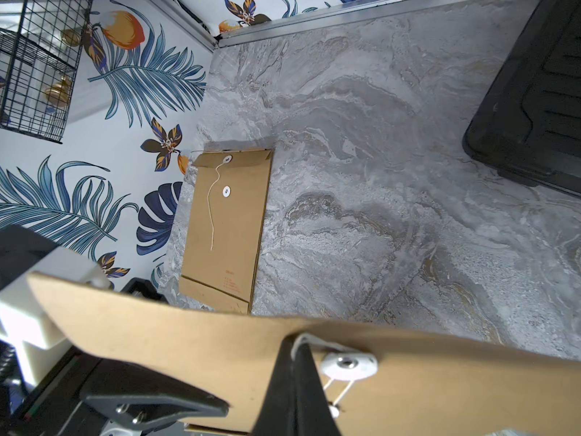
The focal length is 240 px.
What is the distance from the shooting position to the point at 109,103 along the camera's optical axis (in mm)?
567

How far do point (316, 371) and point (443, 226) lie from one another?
34.1 cm

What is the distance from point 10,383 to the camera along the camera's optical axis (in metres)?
0.139

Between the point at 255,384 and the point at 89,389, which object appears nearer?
the point at 255,384

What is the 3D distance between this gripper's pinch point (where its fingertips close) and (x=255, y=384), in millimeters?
44

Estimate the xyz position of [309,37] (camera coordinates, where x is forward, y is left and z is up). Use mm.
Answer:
(505, -41, 353)

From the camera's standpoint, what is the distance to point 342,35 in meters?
0.464

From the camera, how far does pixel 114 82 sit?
566 mm

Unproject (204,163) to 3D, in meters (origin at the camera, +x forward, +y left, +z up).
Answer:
(0.612, 0.213, 0.127)

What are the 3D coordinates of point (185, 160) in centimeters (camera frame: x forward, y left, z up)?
(74.4, 31.6, 16.4)

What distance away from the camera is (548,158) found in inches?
9.37

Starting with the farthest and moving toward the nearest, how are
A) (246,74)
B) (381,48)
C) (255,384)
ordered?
(246,74) → (381,48) → (255,384)

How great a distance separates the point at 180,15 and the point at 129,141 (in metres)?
0.337

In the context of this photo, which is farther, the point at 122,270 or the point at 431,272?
the point at 122,270

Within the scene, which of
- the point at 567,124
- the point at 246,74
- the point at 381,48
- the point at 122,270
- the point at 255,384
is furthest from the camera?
the point at 122,270

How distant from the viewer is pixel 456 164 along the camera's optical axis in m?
0.342

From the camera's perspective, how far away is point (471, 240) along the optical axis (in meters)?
0.324

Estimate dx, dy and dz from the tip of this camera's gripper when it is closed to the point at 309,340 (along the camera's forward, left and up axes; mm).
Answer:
(-6, -4, 7)

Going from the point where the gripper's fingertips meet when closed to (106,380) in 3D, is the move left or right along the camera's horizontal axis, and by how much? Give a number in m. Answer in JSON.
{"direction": "left", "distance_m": 0.112}

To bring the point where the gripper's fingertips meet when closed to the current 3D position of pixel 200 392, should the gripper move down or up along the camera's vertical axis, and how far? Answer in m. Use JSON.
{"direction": "down", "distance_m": 0.051}

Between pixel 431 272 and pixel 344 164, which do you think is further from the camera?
pixel 344 164

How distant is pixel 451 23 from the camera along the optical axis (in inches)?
14.29

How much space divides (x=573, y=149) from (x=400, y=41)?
291 mm

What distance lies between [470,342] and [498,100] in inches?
11.61

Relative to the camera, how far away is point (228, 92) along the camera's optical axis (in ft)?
2.052

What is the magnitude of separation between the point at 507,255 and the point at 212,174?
584 millimetres

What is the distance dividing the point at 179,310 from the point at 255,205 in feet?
1.454
